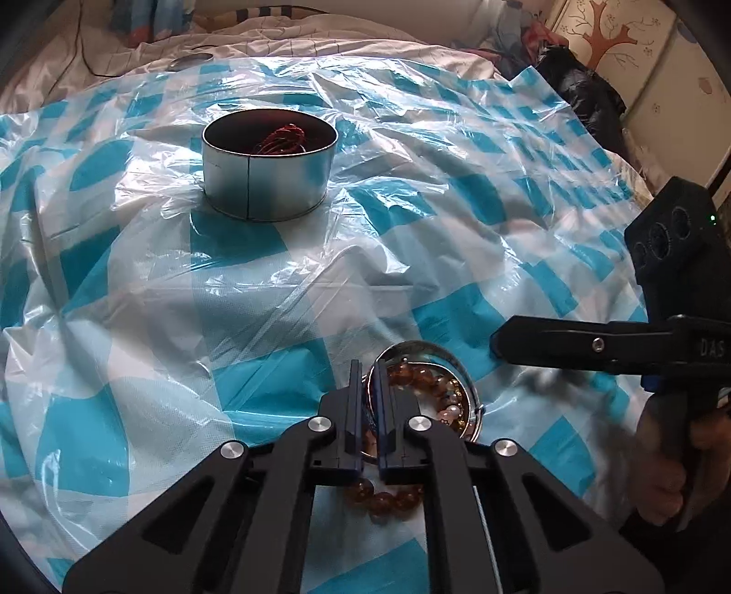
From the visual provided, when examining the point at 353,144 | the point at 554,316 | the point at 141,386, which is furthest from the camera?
the point at 353,144

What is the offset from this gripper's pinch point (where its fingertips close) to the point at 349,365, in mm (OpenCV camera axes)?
(-6, -2, 6)

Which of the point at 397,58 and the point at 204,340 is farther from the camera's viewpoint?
the point at 397,58

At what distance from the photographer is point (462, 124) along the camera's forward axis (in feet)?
1.141

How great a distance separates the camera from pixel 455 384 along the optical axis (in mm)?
138

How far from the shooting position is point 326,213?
191mm

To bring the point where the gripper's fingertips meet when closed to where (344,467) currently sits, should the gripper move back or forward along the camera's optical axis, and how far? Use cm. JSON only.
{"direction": "back", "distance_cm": 6.5}

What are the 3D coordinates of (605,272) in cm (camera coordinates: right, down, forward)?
(26.7, -2.9, 22.5)

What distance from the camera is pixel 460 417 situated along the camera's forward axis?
128mm

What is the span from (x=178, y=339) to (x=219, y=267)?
0.045 m

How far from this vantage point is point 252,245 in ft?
0.513

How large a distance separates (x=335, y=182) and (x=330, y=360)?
0.496ft

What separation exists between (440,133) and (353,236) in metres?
0.236

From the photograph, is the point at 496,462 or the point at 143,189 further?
the point at 143,189

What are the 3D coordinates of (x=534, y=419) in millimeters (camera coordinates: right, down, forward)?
(100, 71, 132)

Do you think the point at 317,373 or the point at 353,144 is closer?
the point at 317,373

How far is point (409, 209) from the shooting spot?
0.194 meters

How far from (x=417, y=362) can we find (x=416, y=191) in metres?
0.134

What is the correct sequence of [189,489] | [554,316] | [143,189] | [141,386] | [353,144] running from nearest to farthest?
[189,489] < [141,386] < [143,189] < [554,316] < [353,144]

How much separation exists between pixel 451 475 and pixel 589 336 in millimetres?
124

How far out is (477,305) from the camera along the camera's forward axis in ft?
0.557

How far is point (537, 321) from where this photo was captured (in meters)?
0.140

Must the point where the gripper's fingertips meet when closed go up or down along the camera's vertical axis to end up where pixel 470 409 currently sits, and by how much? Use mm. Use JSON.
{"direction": "down", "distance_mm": 23}

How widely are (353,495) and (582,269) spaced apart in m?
0.283

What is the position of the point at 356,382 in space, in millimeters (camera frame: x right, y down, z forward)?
(-2, 32, 104)

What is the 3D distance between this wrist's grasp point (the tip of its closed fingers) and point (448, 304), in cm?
7.2

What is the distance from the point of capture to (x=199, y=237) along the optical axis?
14.5 centimetres
